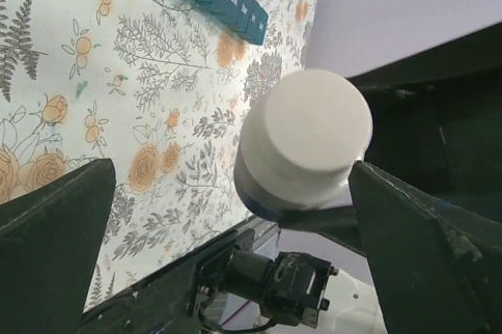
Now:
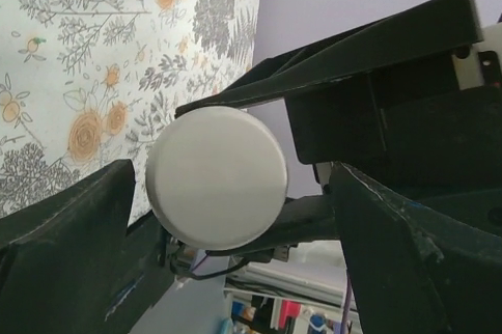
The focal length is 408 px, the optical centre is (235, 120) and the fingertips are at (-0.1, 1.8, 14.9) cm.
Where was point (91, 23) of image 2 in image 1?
[163, 70]
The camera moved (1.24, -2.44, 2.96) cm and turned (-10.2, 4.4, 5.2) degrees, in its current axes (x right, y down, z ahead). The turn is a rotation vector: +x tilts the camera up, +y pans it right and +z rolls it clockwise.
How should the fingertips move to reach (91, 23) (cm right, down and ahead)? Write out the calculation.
Match in image 1: (163, 70)
Lens distortion: small
With the camera's turn undone = (163, 70) rotated by (10.2, -4.4, -5.2) degrees = (119, 1)
Parallax in x = 119 - 91 = 28 px
Pixels from centre = 119 - 235 = -116 px
Depth = (focal length * move right - pixels from centre * move ahead) / parallax = (408 * 1.24 - (-116) * 2.96) / 28 = (505.92 - (-343.36)) / 28 = 849.28 / 28 = 30.3 cm
Right of the camera = (x - centre x) * depth / focal length = (91 - 235) * 30.3 / 408 = -10.7 cm
Down from the camera = (y - centre y) * depth / focal length = (23 - 120) * 30.3 / 408 = -7.2 cm
Offset = (right, down, depth) - fingertips = (-10.7, -7.2, 30.3) - (-0.1, 1.8, 14.9) = (-10.6, -9.0, 15.4) cm
Between the fingers? no
